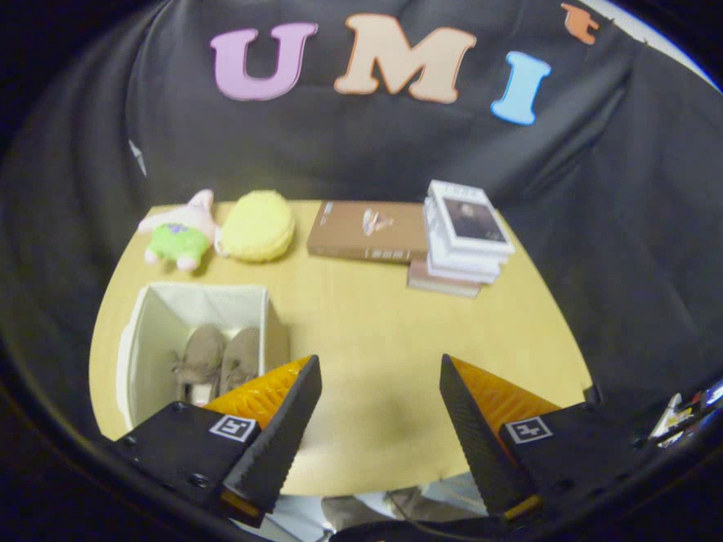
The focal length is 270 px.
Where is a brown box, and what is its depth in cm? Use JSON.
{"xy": [372, 232], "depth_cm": 58.7}
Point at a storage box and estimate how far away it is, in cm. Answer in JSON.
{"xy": [176, 305], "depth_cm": 31.3}
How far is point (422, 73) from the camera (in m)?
0.55
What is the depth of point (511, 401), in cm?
9.1
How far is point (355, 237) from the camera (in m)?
0.57
